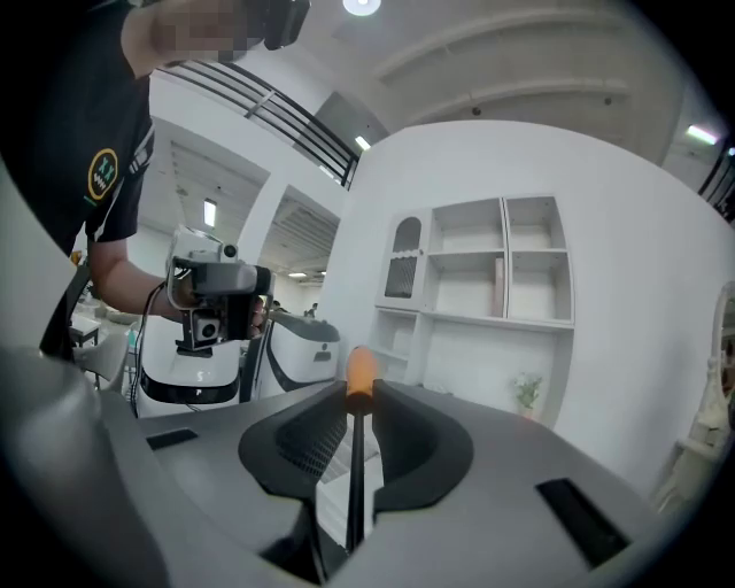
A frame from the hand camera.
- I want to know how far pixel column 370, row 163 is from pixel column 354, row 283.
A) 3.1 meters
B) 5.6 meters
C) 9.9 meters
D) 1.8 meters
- D
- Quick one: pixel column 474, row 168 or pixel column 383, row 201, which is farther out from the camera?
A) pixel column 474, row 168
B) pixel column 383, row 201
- B
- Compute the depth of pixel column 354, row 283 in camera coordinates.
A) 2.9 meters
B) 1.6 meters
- B
